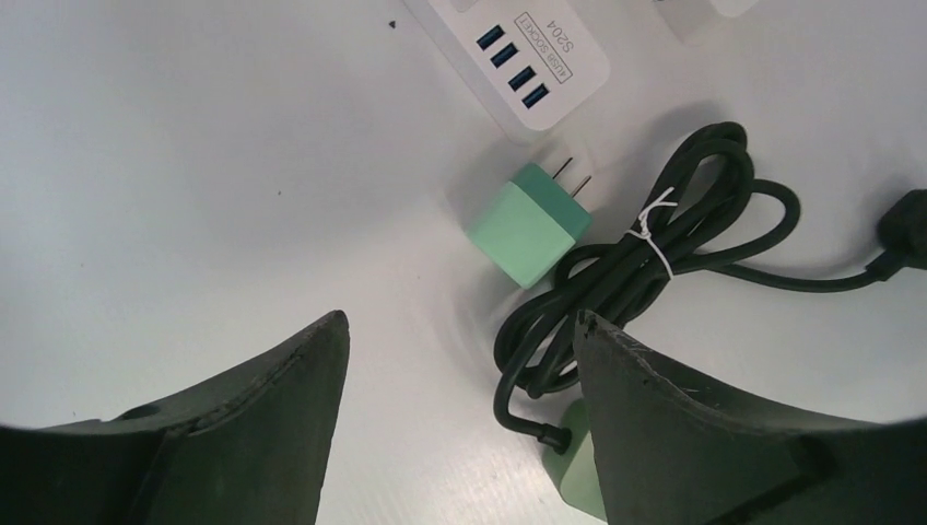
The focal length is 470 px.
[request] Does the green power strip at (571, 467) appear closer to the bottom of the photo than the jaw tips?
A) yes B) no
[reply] A
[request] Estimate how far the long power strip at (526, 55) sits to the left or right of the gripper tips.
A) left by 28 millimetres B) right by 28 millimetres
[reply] B
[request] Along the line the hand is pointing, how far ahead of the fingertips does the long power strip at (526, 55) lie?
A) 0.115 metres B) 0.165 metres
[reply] A
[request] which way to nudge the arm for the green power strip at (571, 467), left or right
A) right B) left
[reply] A
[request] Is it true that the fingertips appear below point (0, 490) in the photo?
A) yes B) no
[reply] B
